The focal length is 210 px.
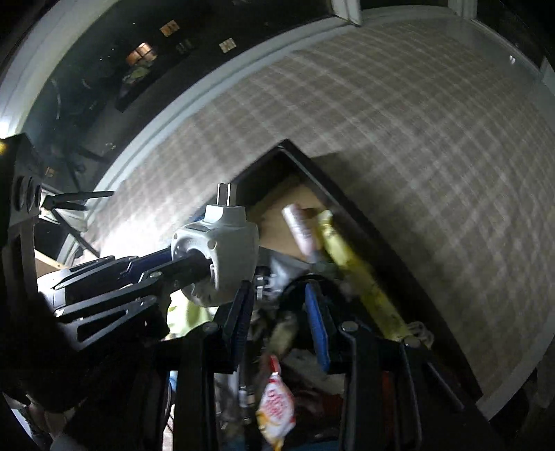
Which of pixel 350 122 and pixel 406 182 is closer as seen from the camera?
pixel 406 182

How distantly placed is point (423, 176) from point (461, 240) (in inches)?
3.27

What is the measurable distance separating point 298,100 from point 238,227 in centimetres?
25.0

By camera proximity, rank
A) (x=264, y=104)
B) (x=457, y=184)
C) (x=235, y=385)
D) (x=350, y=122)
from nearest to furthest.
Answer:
1. (x=235, y=385)
2. (x=457, y=184)
3. (x=350, y=122)
4. (x=264, y=104)

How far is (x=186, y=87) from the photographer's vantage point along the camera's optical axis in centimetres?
33.5

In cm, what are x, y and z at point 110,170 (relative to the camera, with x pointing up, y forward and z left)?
(14.2, 36.9, 39.5)

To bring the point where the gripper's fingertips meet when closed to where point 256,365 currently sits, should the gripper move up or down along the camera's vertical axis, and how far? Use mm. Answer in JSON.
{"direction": "down", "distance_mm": 58}

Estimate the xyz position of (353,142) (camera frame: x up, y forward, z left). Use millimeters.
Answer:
(107, 230, -90)

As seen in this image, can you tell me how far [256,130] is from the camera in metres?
0.279

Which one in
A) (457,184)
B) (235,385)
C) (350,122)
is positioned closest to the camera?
(235,385)

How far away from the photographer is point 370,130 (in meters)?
0.226

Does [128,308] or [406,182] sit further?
[406,182]

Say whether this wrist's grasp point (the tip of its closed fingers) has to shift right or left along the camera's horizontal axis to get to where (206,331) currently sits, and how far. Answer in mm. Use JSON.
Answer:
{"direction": "left", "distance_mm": 29}

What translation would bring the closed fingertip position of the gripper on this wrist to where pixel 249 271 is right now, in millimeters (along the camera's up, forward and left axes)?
(13, -10, 18)

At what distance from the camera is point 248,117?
290 mm

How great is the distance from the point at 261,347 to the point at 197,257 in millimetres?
82

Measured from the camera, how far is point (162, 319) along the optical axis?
0.074m

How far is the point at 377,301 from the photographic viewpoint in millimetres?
145

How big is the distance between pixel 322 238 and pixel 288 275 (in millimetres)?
50

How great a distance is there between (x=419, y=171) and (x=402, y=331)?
17.2 centimetres

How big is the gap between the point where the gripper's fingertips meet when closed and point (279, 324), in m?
0.031

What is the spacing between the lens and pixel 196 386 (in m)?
0.046

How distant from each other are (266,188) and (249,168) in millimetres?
33

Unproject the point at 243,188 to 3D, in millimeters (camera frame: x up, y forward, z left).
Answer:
(44, 219, 37)

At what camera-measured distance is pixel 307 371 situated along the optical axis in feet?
0.416

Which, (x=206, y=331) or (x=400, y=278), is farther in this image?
(x=400, y=278)

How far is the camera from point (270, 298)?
163mm
